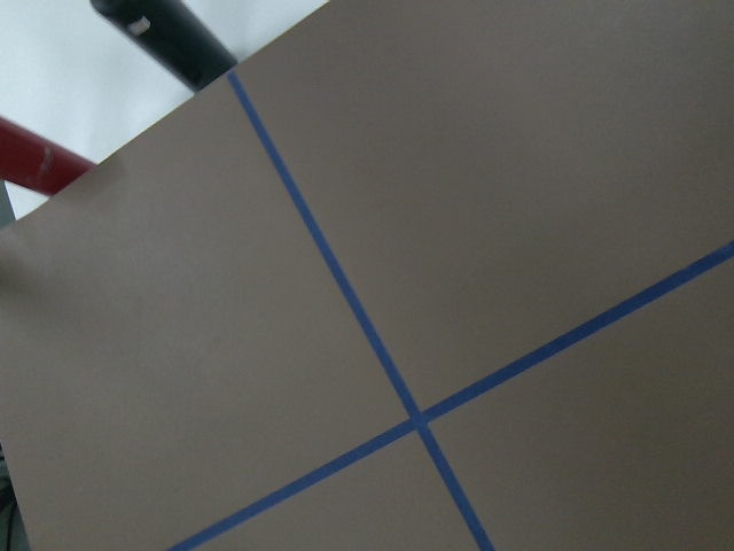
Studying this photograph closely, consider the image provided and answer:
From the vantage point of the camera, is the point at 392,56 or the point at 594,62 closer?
the point at 594,62

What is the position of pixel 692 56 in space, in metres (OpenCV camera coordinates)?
(0.259, -0.177, 0.424)

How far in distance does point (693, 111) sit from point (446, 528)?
37.7cm

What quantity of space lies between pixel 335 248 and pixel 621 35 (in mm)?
300

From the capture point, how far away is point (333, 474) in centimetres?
44.3

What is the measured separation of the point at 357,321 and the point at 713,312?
27.1 cm

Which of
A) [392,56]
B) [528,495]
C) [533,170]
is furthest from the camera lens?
[392,56]

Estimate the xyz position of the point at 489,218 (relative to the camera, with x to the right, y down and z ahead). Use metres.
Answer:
(0.102, -0.050, 0.446)

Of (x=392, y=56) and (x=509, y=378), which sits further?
(x=392, y=56)

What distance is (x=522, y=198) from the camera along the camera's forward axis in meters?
0.441

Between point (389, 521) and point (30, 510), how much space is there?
1.189 feet

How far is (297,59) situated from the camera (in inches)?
20.85

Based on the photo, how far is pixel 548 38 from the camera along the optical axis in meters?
0.461

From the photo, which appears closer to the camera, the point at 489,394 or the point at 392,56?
the point at 489,394

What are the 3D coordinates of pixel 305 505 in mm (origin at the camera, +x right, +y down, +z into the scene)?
(-52, 189, 445)

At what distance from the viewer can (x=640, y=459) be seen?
0.382 metres

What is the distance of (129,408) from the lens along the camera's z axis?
510 mm

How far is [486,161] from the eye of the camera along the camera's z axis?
0.456 meters

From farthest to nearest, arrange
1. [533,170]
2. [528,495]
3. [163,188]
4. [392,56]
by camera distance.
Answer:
[163,188]
[392,56]
[533,170]
[528,495]

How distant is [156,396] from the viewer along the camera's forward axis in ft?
1.652

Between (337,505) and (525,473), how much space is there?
6.02 inches

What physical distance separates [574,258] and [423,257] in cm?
12.0

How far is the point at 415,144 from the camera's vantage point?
477 millimetres
